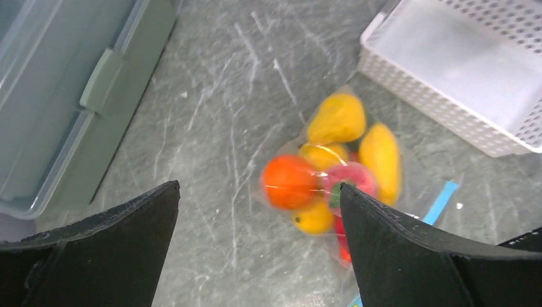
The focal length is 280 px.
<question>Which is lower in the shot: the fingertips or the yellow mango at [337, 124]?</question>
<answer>The fingertips.</answer>
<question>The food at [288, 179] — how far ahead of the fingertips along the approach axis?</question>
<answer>About 0.112 m.</answer>
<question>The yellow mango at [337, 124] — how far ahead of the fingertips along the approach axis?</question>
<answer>About 0.187 m.</answer>
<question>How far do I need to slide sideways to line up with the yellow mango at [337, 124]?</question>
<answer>Right by 0.095 m.</answer>
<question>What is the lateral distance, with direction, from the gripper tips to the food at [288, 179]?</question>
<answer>Right by 0.028 m.</answer>
